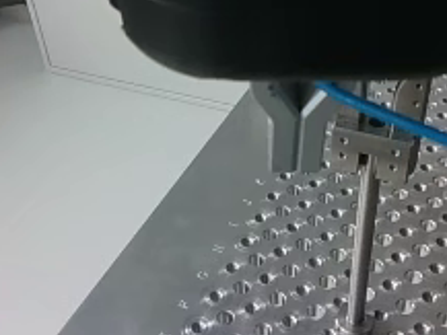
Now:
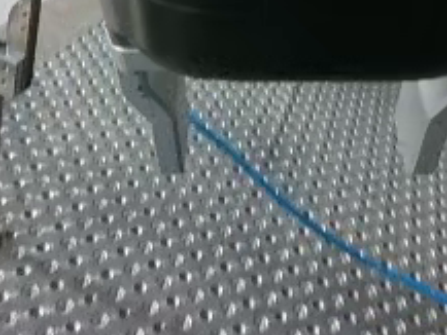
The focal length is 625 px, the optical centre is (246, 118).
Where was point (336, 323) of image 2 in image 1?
out of view
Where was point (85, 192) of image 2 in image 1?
[435, 247]
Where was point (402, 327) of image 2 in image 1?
out of view
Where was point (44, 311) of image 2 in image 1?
out of view
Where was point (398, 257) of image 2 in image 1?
out of view
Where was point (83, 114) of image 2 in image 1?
hidden
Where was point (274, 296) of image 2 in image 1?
out of view
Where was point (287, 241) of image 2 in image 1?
out of view
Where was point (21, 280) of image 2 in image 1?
out of view
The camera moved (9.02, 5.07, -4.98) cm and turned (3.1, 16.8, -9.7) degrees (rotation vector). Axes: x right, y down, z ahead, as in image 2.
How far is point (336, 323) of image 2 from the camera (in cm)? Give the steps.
Same point in image 1: out of view, so can't triangulate
Depth ~ 37.0 cm
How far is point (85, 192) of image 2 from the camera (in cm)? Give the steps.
Same point in image 1: (435, 247)
Lens distortion: small
Without the rotation = (435, 247) rotated by (-3.1, -16.8, 9.7) degrees = (222, 291)
Shift in x = 222 - 85 = 137 px
Pixels from centre = 222 - 246 = -24 px
Depth = (focal length * move right - pixels from centre * move ahead) / shift = (625 * 9.02 - (-24) * (-4.98)) / 137 = (5637.5 - 119.52) / 137 = 5517.98 / 137 = 40.3 cm
